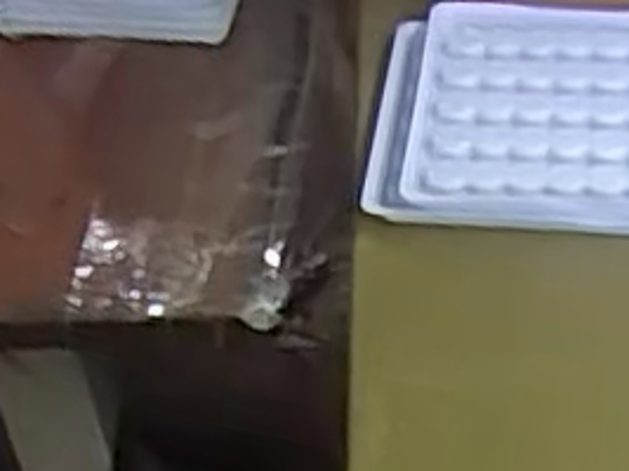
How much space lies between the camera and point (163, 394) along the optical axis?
1.078m

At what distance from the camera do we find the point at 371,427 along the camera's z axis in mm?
394

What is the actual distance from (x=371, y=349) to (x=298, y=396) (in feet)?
2.111

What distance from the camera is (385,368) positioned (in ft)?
1.335

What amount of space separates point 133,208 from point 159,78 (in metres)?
0.072

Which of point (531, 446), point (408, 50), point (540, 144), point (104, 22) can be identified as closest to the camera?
point (531, 446)

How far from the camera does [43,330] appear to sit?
50.4 cm

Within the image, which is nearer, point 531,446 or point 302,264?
point 531,446

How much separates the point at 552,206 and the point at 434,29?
8.8cm

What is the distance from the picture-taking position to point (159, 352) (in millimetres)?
1068

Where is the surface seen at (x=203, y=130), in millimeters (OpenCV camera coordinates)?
(-40, -38, 548)

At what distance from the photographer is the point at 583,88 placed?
0.467m

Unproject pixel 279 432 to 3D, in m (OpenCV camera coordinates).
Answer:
(-0.025, 0.139, 1.061)

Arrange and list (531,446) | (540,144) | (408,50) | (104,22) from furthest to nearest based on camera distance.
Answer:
(104,22), (408,50), (540,144), (531,446)

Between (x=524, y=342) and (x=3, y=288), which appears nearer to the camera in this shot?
(x=524, y=342)

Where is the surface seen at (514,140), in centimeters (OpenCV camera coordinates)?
(6.0, -2.9, 45.3)

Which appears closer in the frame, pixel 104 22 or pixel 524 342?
pixel 524 342

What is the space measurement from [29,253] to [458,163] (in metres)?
0.167

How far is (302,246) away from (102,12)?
143 mm

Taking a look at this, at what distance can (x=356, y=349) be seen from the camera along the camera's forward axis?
1.353ft

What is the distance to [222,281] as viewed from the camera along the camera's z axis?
0.494m

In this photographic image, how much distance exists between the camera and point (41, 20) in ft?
1.950

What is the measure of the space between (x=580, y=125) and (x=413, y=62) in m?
0.065
